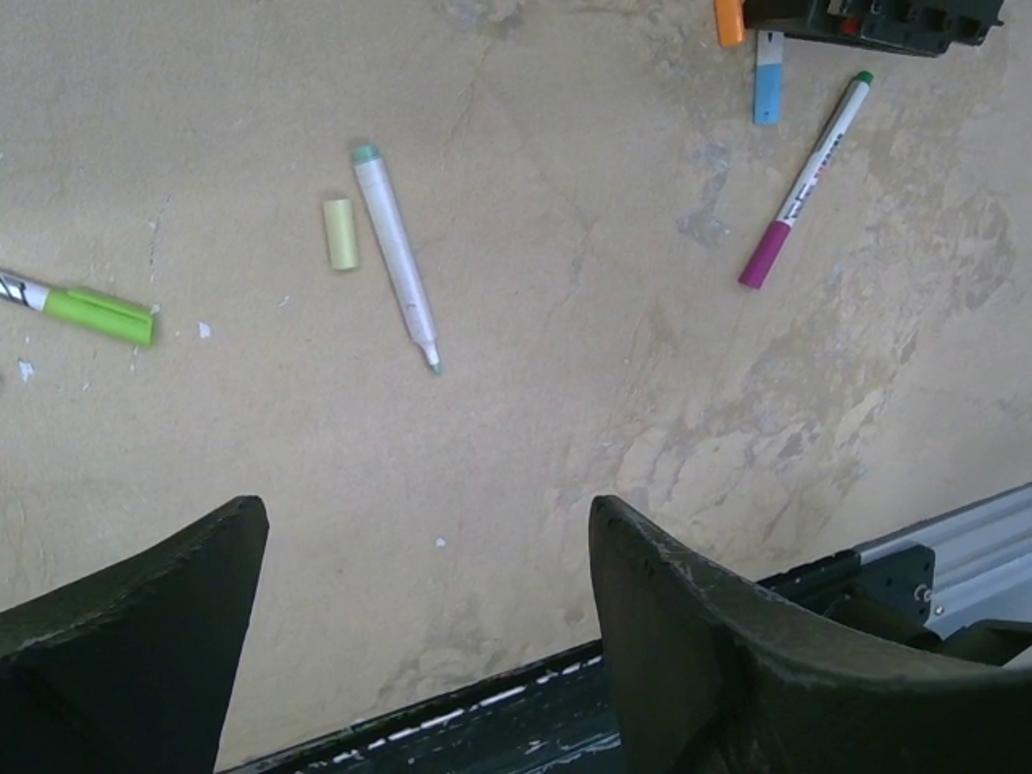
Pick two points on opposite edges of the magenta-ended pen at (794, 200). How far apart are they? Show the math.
True span ≈ 14.0 cm
Opposite edges: (747, 286), (867, 72)
Span in the image = √((867 − 747)² + (286 − 72)²) = 245 px
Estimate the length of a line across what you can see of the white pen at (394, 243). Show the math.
True span ≈ 11.2 cm
Opposite edges: (362, 145), (438, 374)
Span in the image = √((438 − 362)² + (374 − 145)²) = 241 px
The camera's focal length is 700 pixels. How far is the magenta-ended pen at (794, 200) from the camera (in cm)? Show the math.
Depth = focal length × true span / span in the image = 700 × 14.0 / 245 = 40.0 cm
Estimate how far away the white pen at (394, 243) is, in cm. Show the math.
Depth = focal length × true span / span in the image = 700 × 11.2 / 241 = 32.5 cm
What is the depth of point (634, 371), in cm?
39.6
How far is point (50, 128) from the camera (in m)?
0.265
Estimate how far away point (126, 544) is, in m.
0.314
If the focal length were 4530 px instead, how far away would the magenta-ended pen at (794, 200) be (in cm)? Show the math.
Depth = focal length × true span / span in the image = 4530 × 14.0 / 245 = 258.9 cm
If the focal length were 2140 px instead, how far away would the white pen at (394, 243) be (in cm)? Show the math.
Depth = focal length × true span / span in the image = 2140 × 11.2 / 241 = 99.5 cm
